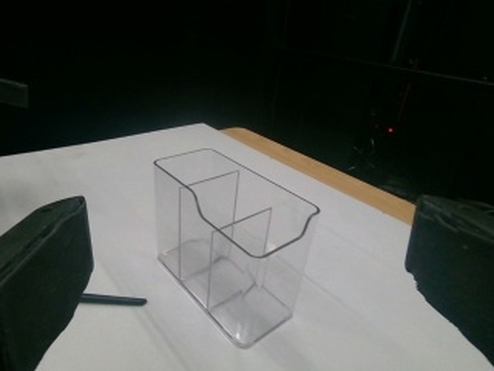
In reality, the box at <252, 274> is 132 mm wide.
From the look of it, the box at <252, 274> is 208 mm from the camera.
